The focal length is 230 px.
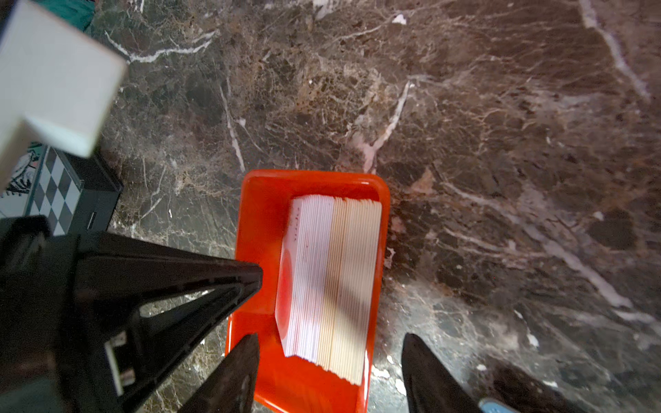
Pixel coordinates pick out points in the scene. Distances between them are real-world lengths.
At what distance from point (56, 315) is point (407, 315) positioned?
153mm

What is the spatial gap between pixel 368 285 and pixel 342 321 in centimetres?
2.3

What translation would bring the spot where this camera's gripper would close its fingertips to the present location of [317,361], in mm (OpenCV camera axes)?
(-4, 24, 31)

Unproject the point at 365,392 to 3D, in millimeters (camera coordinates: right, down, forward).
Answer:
(18, 81, 114)

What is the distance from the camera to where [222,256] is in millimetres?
215

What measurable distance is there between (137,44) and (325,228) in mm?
349

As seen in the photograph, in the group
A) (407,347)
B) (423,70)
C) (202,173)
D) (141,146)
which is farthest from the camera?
(141,146)

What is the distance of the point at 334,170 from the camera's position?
0.556 ft

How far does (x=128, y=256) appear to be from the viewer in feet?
0.321

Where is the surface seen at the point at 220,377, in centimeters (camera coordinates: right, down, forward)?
(-3.2, 4.5, 6.9)

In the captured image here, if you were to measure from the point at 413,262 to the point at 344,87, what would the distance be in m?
0.124

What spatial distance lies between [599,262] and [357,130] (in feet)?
0.467

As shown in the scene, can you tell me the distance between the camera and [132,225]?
0.281 metres

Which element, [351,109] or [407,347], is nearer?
[407,347]

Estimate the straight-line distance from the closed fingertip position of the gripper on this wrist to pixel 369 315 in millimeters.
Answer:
29

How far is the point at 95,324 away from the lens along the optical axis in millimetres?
78

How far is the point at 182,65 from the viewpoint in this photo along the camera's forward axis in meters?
0.248

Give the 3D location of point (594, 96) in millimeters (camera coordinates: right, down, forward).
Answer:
(129, -54, 112)

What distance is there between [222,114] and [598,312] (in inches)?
11.24

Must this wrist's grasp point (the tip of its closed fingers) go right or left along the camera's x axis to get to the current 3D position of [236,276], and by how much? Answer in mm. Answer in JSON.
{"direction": "left", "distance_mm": 50}

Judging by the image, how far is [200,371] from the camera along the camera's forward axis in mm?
223

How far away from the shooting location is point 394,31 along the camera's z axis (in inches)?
6.05

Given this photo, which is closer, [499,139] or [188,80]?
[499,139]

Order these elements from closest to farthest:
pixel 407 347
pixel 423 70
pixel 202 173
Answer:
1. pixel 407 347
2. pixel 423 70
3. pixel 202 173

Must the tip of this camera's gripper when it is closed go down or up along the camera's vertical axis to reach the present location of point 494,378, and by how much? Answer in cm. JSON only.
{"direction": "down", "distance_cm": 3.3}

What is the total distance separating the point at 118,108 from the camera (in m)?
0.302
